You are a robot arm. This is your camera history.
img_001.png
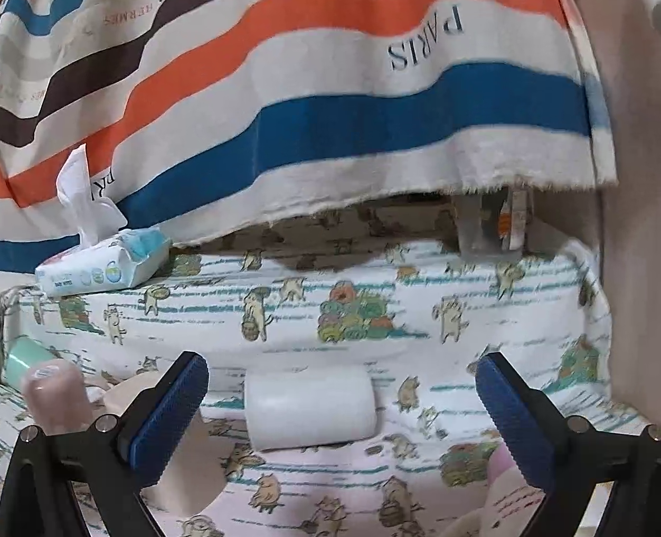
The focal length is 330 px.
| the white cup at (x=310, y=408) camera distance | 26 centimetres |
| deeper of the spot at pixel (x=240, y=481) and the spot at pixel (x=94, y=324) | The spot at pixel (x=94, y=324) |
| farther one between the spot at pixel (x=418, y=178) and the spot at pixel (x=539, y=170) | The spot at pixel (x=418, y=178) |
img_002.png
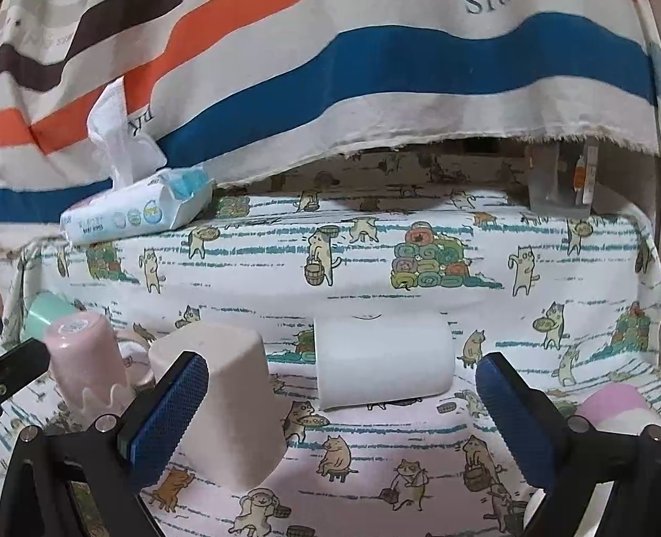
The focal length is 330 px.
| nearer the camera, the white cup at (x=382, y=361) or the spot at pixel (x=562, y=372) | The white cup at (x=382, y=361) |
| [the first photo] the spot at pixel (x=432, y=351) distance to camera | 32 centimetres |
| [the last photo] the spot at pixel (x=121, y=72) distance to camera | 33 centimetres |
